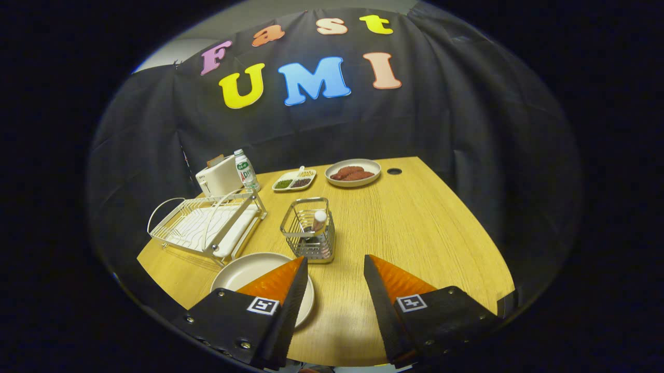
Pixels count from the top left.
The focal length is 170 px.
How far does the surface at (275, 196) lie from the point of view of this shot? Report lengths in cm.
57.1

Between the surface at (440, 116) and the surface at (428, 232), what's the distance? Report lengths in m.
0.762

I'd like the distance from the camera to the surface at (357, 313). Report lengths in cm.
17.7

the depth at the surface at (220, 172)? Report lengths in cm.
53.9

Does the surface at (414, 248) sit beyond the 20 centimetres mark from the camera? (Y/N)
Y.

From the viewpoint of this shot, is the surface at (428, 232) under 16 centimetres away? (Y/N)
N.

